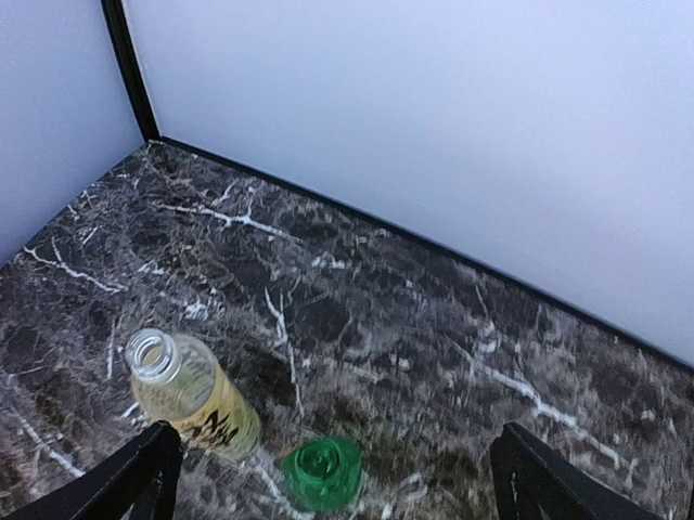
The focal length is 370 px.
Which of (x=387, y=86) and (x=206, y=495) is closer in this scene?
(x=206, y=495)

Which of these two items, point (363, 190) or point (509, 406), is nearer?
point (509, 406)

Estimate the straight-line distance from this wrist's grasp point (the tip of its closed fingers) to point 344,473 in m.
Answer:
0.140

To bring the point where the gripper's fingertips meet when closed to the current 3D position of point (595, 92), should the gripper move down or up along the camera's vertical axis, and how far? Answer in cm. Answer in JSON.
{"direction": "up", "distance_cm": 21.6}

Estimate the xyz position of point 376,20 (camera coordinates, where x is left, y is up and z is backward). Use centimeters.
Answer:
(-4.4, 26.5, -34.8)

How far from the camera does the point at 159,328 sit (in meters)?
0.424

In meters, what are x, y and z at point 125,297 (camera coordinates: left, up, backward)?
(0.290, -0.050, -0.452)

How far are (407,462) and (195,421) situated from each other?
0.225 metres

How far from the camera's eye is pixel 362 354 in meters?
0.409

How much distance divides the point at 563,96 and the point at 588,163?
0.257ft

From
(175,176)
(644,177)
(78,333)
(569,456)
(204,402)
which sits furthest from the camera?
(175,176)

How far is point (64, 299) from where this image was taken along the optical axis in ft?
1.460

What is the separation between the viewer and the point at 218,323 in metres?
0.431

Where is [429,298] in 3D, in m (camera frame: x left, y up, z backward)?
(-0.117, -0.047, -0.455)

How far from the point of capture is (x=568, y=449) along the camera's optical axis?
1.072ft

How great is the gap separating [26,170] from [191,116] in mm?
340

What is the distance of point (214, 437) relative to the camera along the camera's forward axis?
0.802ft

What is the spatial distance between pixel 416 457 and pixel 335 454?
0.573 ft

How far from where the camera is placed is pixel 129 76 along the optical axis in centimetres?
60.8

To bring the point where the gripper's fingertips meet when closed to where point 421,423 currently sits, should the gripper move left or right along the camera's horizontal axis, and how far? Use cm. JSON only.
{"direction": "right", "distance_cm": 8.8}

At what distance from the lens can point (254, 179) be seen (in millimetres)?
600

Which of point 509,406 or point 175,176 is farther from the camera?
point 175,176

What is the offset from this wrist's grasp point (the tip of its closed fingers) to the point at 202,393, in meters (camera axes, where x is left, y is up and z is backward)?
(0.083, -0.030, -0.115)

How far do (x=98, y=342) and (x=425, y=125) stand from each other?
49.4 cm

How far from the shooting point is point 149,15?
0.500m

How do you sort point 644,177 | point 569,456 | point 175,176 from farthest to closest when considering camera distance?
point 175,176 > point 569,456 > point 644,177

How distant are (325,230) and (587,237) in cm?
35.2
